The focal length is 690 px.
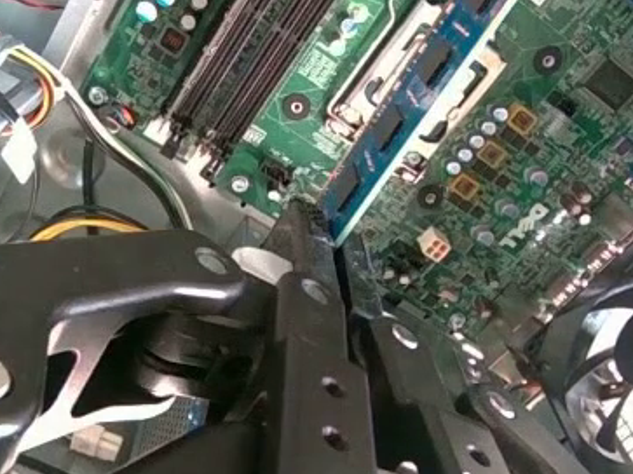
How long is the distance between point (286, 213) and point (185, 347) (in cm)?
5.8

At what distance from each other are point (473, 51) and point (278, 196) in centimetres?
17.6

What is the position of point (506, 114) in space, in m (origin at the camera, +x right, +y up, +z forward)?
(0.079, 0.051, 0.300)

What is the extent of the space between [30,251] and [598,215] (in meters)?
0.288

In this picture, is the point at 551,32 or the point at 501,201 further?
the point at 501,201

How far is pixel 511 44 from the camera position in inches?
11.61

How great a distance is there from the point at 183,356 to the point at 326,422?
0.034m

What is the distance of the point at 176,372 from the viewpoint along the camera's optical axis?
0.365ft

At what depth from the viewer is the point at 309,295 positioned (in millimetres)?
124

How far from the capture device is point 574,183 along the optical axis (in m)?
0.324

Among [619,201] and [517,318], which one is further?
[517,318]

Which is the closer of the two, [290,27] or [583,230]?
[290,27]

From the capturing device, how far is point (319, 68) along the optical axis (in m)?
0.295

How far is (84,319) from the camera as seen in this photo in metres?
0.092

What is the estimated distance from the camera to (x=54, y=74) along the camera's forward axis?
0.276 m

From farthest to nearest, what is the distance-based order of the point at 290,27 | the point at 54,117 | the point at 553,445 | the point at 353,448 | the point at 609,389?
1. the point at 54,117
2. the point at 290,27
3. the point at 609,389
4. the point at 553,445
5. the point at 353,448

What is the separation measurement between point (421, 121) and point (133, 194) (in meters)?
0.200

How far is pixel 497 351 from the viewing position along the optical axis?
0.339 meters

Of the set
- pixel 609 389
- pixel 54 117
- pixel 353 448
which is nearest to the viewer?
pixel 353 448

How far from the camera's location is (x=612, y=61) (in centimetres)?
29.9

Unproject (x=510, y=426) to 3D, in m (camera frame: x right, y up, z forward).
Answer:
(0.032, -0.032, 0.116)

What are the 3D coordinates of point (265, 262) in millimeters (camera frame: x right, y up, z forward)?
(-10, -5, 138)

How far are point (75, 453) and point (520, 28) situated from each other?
25.4 cm
